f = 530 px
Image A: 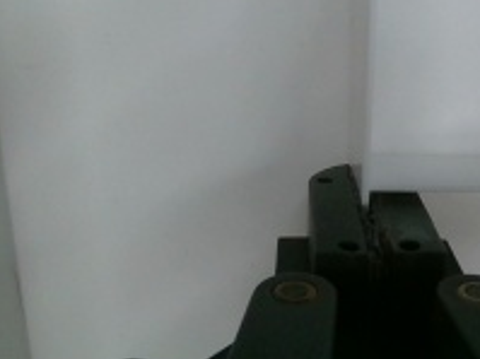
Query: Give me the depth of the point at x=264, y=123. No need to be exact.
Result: 7 in
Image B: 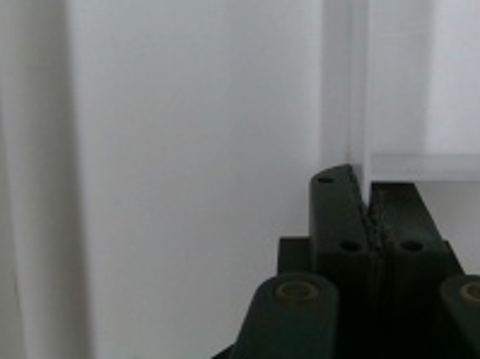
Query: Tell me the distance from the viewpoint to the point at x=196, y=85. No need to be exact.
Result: 7 in
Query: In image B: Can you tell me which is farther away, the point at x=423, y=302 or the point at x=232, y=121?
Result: The point at x=232, y=121
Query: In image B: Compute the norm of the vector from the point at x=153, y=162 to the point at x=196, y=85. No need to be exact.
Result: 1 in
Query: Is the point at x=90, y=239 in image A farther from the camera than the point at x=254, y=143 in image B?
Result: Yes
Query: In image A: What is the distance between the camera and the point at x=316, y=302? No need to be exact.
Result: 3 in
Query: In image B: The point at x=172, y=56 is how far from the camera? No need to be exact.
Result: 7 in
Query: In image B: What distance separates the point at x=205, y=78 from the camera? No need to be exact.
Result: 7 in
